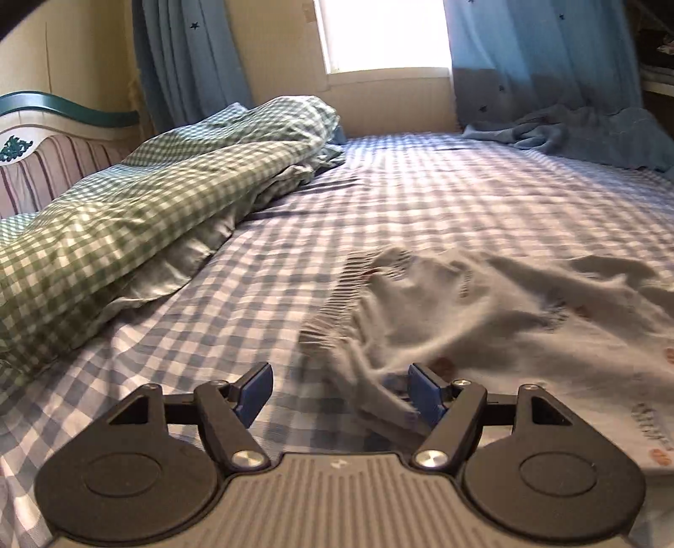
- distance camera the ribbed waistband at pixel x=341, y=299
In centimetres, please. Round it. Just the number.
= 24
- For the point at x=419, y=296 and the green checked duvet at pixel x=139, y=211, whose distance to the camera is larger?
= green checked duvet at pixel x=139, y=211
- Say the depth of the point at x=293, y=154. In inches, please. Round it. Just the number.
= 22
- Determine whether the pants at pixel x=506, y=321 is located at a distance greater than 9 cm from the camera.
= Yes.
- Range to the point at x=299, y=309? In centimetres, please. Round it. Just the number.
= 28
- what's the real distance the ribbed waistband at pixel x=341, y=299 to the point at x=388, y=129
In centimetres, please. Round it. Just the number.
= 112
